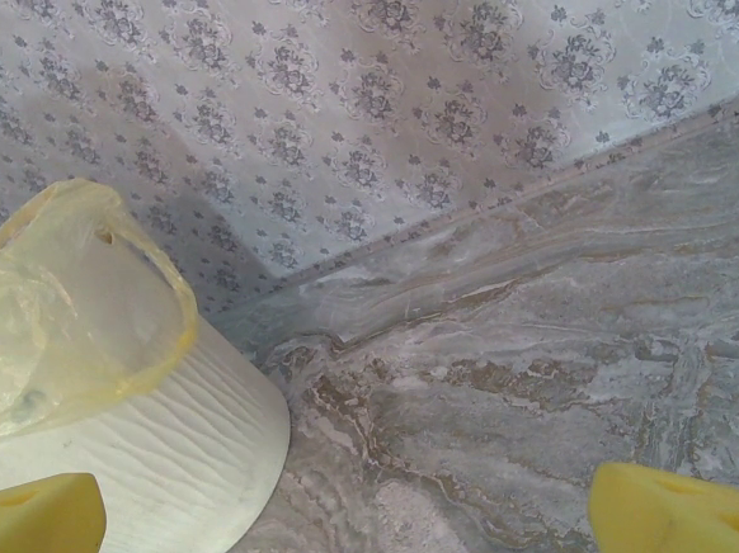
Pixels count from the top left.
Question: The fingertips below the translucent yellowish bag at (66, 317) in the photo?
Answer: yes

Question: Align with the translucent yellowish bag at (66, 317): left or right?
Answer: left

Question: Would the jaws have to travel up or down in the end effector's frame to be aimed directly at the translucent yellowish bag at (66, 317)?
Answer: down

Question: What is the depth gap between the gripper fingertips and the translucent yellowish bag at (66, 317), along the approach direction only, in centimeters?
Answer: 20.0

